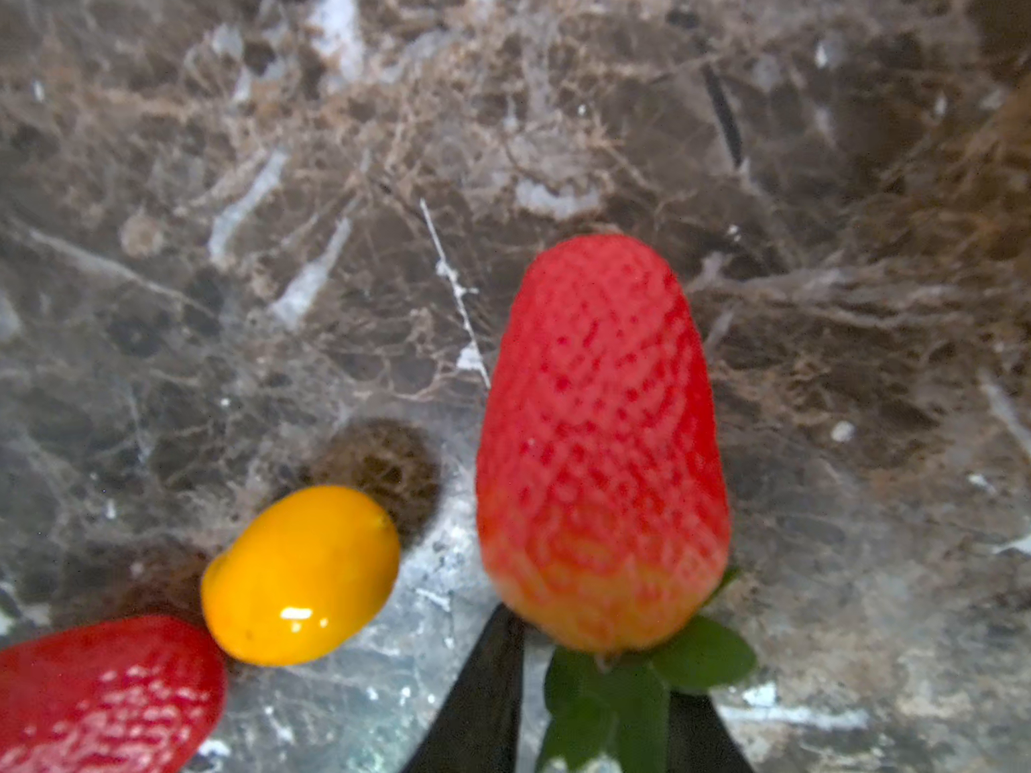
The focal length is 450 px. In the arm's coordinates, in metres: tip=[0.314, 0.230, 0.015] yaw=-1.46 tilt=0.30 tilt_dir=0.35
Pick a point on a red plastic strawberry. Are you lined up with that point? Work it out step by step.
Red plastic strawberry: at (106, 698)
Spot straight below the gripper: (573, 625)
Error right in the picture: about -0.086 m
Error up in the picture: about -0.006 m
Picture right, in the arm's axes = (cos(yaw), sin(yaw)) = (cos(-1.46), sin(-1.46)) = (0.111, -0.994)
Picture up, in the arm's axes = (-sin(yaw), cos(yaw)) = (0.994, 0.111)
Move = error right * picture right + error up * picture up = -0.086 * (0.111, -0.994) + (-0.006) * (0.994, 0.111) = (-0.016, 0.085) m
New position = tip + move = (0.314, 0.230) + (-0.016, 0.085) = (0.298, 0.315) m
Length of the move = sqrt((-0.016)^2 + 0.085^2) = 0.086 m
Lined up (within 0.02 m)? 0.086 >= 0.02, so no
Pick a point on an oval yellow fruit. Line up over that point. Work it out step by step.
Oval yellow fruit: at (298, 584)
Spot straight below the gripper: (573, 625)
Error right in the picture: about -0.045 m
Error up in the picture: about 0.019 m
Picture right, in the arm's axes = (cos(yaw), sin(yaw)) = (cos(-1.46), sin(-1.46)) = (0.111, -0.994)
Picture up, in the arm's axes = (-sin(yaw), cos(yaw)) = (0.994, 0.111)
Move = error right * picture right + error up * picture up = -0.045 * (0.111, -0.994) + 0.019 * (0.994, 0.111) = (0.014, 0.047) m
New position = tip + move = (0.314, 0.230) + (0.014, 0.047) = (0.328, 0.277) m
Length of the move = sqrt(0.014^2 + 0.047^2) = 0.049 m
Lined up before the move (within 0.02 m)? 0.049 >= 0.02, so no
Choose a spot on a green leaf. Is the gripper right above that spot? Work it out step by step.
Green leaf: at (692, 665)
Spot straight below the gripper: (573, 625)
Error right in the picture: about 0.020 m
Error up in the picture: about 0.014 m, ignoring height (the point only appears below the landing spot because of the viewpoint)
Picture right, in the arm's axes = (cos(yaw), sin(yaw)) = (cos(-1.46), sin(-1.46)) = (0.111, -0.994)
Picture up, in the arm's axes = (-sin(yaw), cos(yaw)) = (0.994, 0.111)
Move = error right * picture right + error up * picture up = 0.020 * (0.111, -0.994) + 0.014 * (0.994, 0.111) = (0.016, -0.018) m
New position = tip + move = (0.314, 0.230) + (0.016, -0.018) = (0.330, 0.212) m
Length of the move = sqrt(0.016^2 + (-0.018)^2) = 0.024 m
Lined up (within 0.02 m)? 0.024 >= 0.02, so no
